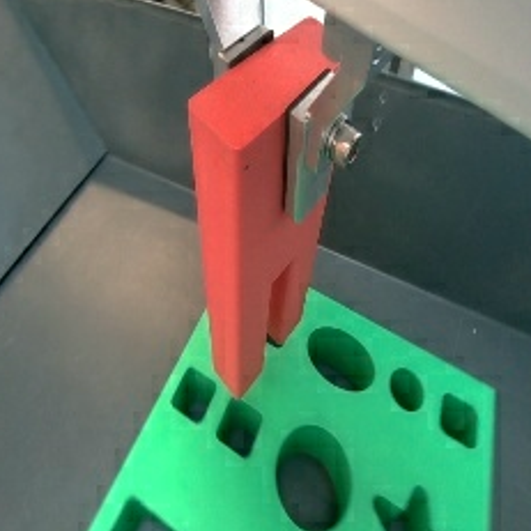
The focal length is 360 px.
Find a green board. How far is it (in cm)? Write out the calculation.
Pixel: (401, 437)
Edge pixels: (150, 416), (493, 416)
Apparent size = 493 − 150 = 343 px
Actual size ≈ 25.5 cm
Distance from the camera = focal length × actual size ÷ apparent size = 360 × 25.5 ÷ 343 = 26.8 cm
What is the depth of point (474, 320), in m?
0.367
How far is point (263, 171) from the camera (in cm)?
11.6
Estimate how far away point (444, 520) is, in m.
0.232
